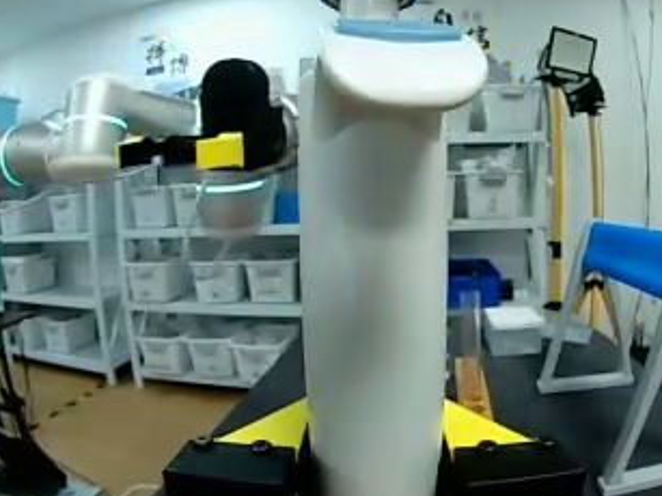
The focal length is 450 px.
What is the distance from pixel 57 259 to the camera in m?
3.170

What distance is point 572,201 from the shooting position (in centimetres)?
242.8

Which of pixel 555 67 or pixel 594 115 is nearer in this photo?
pixel 555 67

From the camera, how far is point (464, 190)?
6.918ft

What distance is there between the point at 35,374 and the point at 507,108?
11.257 ft

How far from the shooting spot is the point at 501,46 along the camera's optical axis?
245.9 centimetres

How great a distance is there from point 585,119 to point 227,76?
2.610m

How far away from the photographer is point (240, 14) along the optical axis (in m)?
2.767

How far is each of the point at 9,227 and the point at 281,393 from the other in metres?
2.995

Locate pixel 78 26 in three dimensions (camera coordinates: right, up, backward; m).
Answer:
(-2.144, 1.787, -3.033)

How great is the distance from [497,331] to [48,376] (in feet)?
9.918

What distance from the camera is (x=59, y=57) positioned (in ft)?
10.138

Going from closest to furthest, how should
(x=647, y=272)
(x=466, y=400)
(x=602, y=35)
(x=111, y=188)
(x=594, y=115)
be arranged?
(x=647, y=272) < (x=466, y=400) < (x=594, y=115) < (x=602, y=35) < (x=111, y=188)

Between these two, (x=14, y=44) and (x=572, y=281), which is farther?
(x=14, y=44)

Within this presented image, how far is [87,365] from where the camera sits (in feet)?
8.713

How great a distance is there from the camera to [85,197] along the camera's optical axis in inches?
101.58

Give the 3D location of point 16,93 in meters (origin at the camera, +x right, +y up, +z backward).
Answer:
(-2.893, 1.344, -3.225)

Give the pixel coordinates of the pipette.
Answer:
(374, 382)
